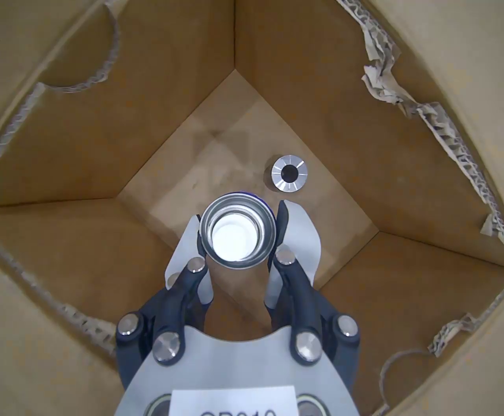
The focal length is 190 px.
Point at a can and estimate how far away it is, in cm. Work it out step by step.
Pixel: (237, 225)
Edge pixels: (199, 230), (275, 230)
Size in the image = 275 - 199 = 76 px
True size ≈ 4.1 cm
Distance from the camera = focal length * true size / size in the image = 190 * 4.1 / 76 = 10.2 cm
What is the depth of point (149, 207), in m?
0.248
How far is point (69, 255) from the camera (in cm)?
13.3
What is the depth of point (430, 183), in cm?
13.6
